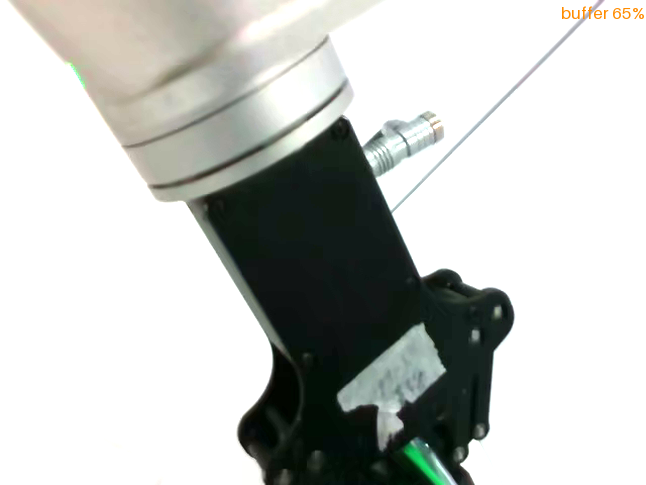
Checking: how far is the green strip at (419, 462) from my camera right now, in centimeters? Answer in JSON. {"answer_cm": 14.1}
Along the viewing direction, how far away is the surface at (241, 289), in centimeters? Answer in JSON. {"answer_cm": 12.3}
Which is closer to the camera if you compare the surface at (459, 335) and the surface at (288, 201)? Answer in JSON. {"answer": "surface at (288, 201)"}
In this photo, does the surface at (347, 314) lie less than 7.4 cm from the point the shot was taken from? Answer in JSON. {"answer": false}
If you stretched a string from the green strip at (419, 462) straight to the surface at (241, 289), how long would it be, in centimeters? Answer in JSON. {"answer_cm": 5.9}
